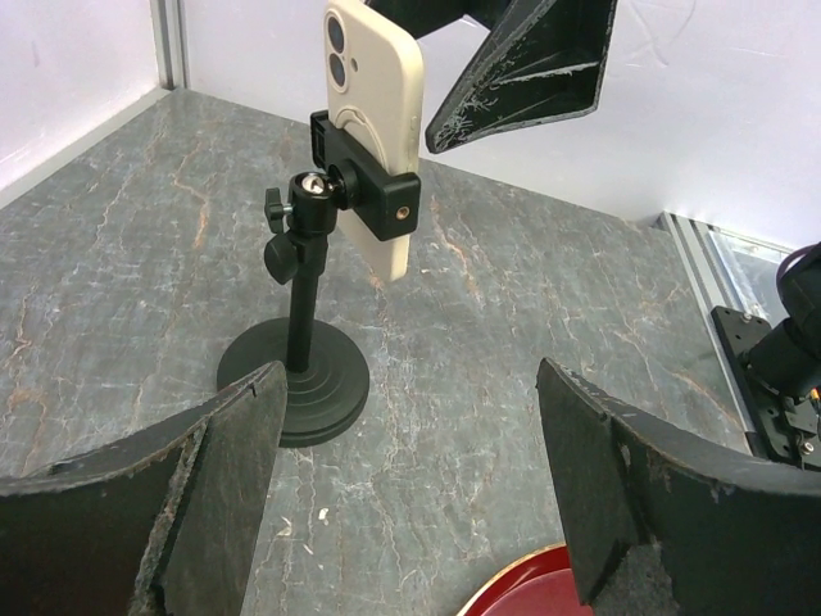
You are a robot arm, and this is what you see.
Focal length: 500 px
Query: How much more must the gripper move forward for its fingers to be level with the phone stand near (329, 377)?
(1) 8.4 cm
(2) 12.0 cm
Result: 2
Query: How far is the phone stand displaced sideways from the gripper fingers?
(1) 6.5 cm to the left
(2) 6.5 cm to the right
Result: 1
